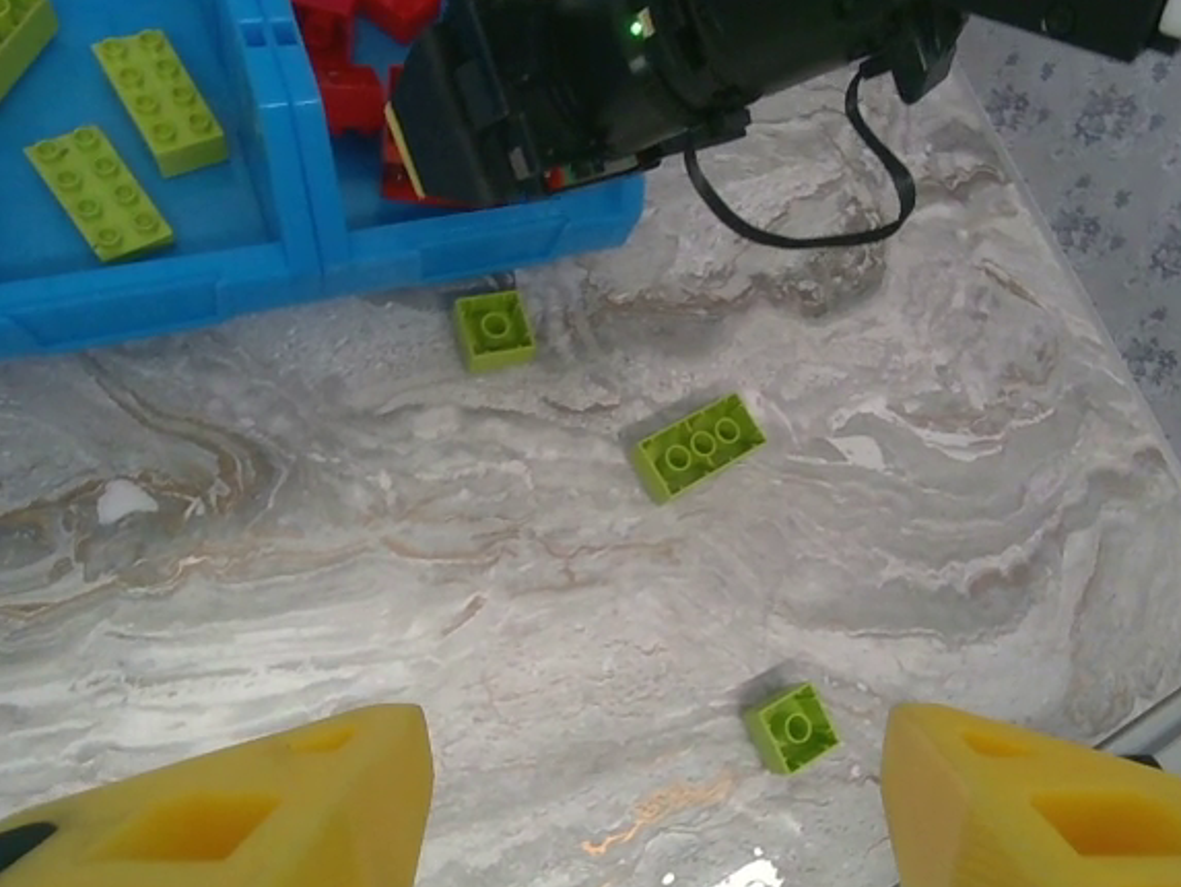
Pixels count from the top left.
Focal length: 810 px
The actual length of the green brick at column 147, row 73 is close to 3 inches.
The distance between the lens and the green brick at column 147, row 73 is 15 inches.
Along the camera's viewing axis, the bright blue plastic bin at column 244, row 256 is 13 inches out.
